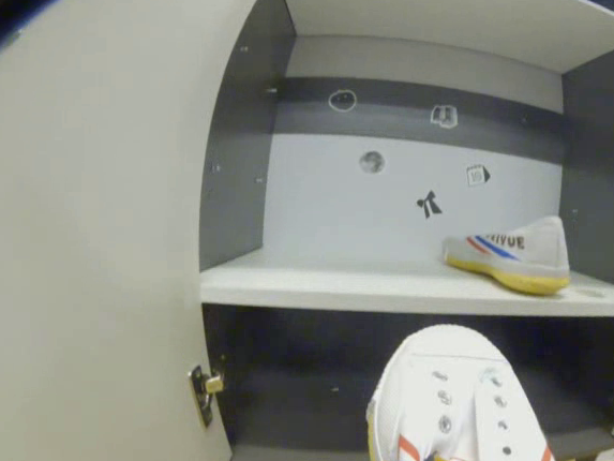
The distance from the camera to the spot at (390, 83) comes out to 542 millimeters.
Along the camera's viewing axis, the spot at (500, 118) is 521 millimeters out.
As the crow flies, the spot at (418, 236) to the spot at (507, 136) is 268 millimeters.
